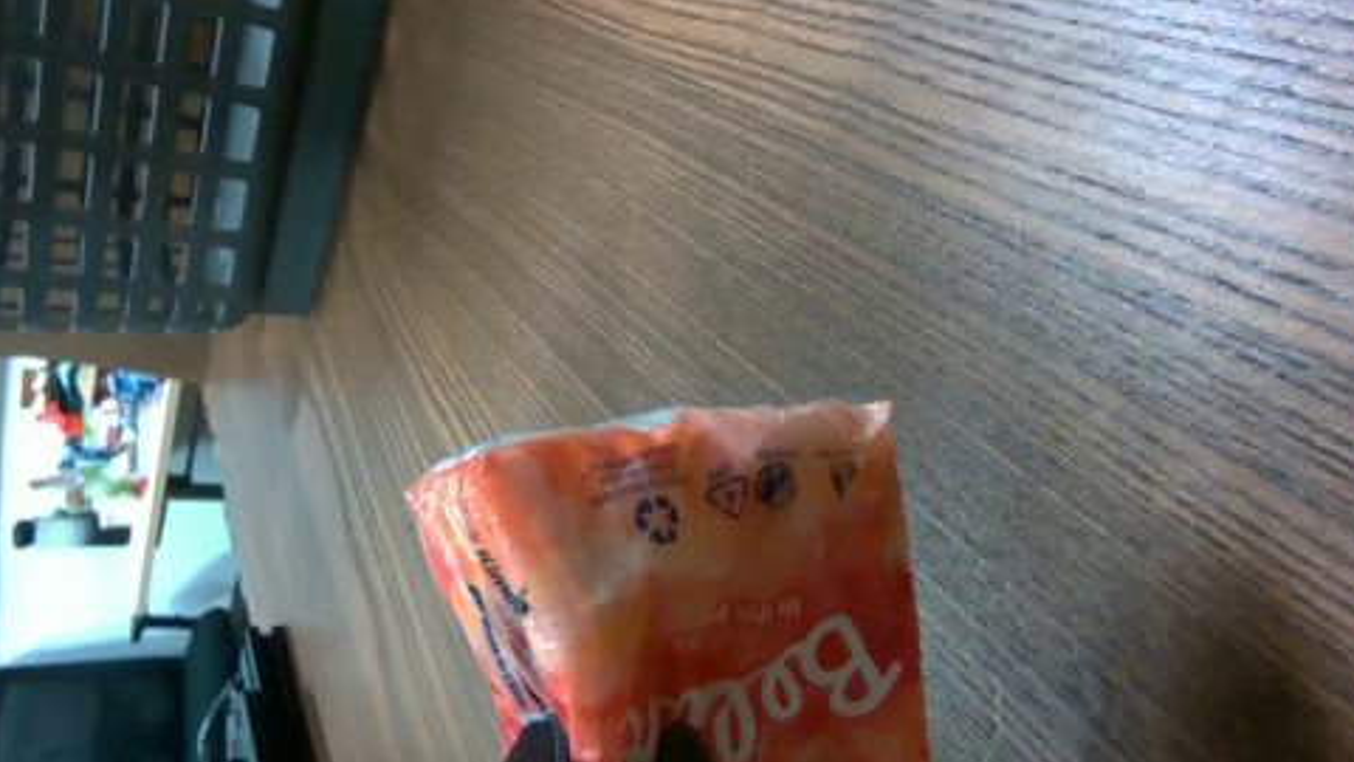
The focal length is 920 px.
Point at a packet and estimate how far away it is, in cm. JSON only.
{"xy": [667, 548], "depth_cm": 8.8}
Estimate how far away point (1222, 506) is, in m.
0.113
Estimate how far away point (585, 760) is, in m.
0.084
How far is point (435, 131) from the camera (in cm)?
35.9
